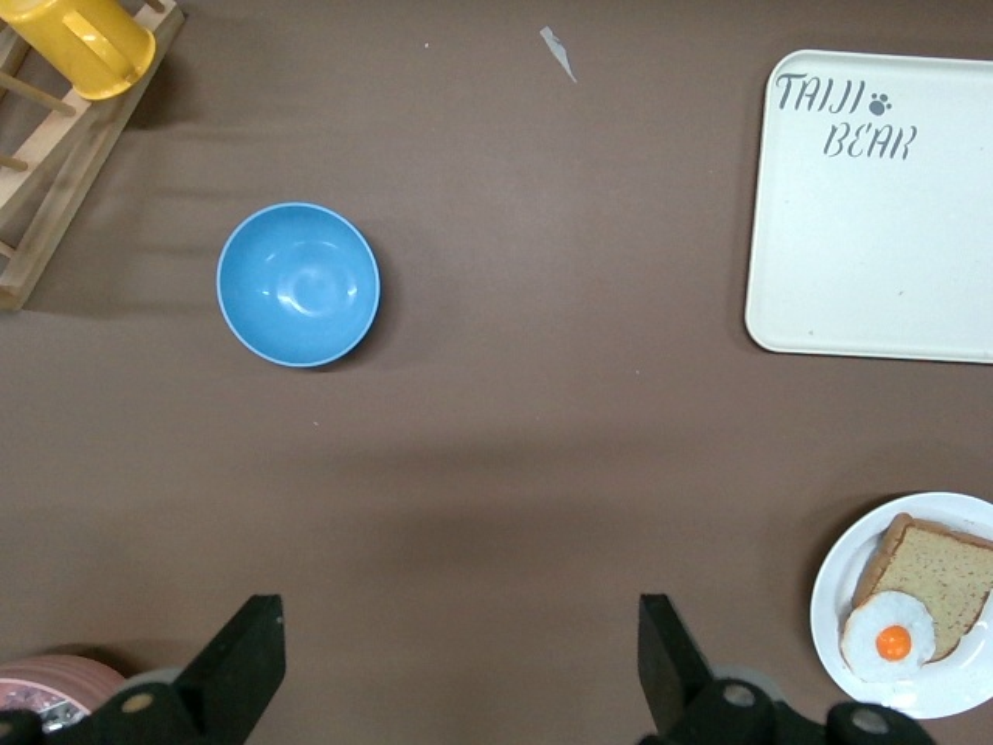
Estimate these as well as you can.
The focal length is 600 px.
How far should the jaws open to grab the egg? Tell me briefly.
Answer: In reality, the egg is 8.1 centimetres wide.
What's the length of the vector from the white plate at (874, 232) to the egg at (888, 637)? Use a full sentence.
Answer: The vector from the white plate at (874, 232) to the egg at (888, 637) has a length of 37.3 centimetres.
